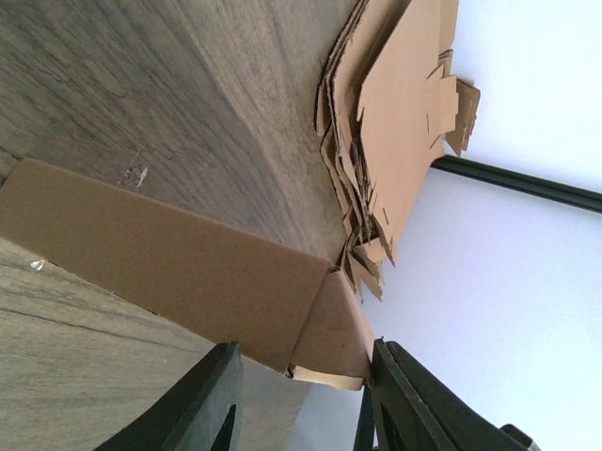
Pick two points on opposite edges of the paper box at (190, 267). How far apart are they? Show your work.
Real size ≈ 3.1 cm
Opposite edges: (167, 318), (213, 221)
Apparent size = √((213 − 167)² + (318 − 221)²) = 107 px
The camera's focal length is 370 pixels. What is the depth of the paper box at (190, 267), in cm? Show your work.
Depth = focal length × real size ÷ apparent size = 370 × 3.1 ÷ 107 = 10.7 cm
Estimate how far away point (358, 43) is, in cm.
35.6
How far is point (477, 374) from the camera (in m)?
0.699
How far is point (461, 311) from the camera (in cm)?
74.9
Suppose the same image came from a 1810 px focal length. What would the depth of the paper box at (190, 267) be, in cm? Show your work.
Depth = focal length × real size ÷ apparent size = 1810 × 3.1 ÷ 107 = 52.4 cm
